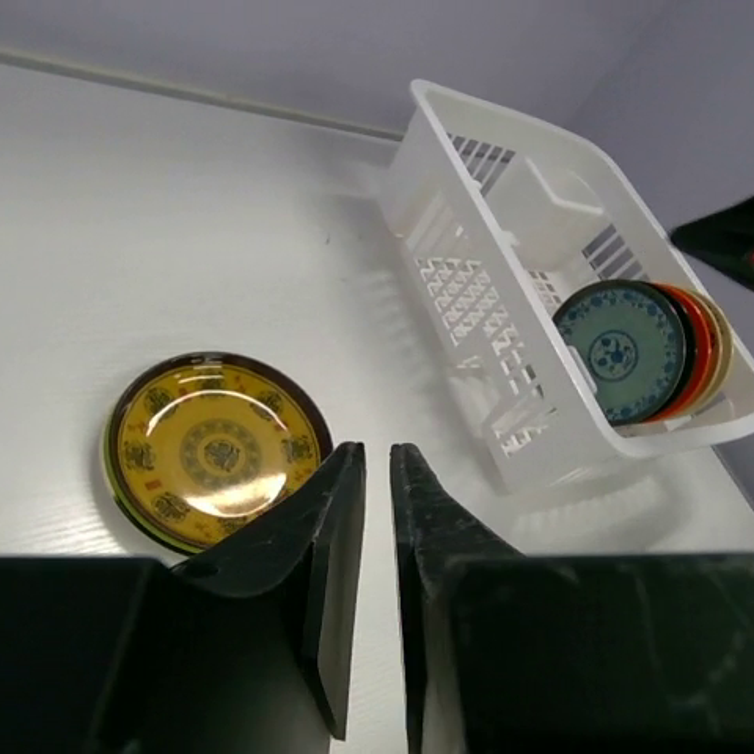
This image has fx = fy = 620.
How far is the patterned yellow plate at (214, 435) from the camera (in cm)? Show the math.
True size ≈ 15.3 cm
Opposite edges: (116, 500), (292, 383)
Size in the image = sqrt((292 - 116)^2 + (500 - 383)^2) = 211 px
Depth = focal length * true size / size in the image = 620 * 15.3 / 211 = 45.0 cm
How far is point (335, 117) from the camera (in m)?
0.764
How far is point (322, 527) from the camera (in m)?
0.092
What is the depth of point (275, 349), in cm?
51.6
